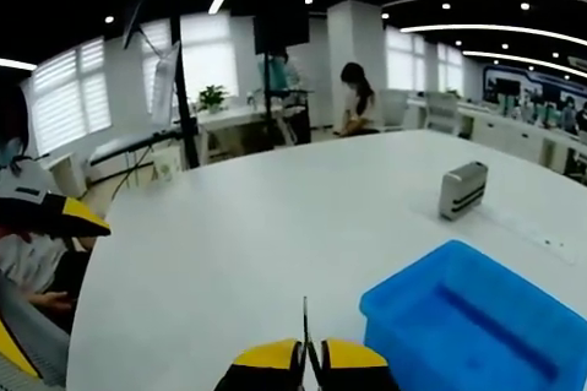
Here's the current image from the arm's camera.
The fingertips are 6.5 cm off the work surface.
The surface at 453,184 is 5.7 cm above the work surface.
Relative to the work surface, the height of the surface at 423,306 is 0.0 cm.
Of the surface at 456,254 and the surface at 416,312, the surface at 416,312 is lower.
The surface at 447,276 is 2.2 cm above the work surface.
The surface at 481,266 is 4.5 cm above the work surface.
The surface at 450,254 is 4.6 cm above the work surface.
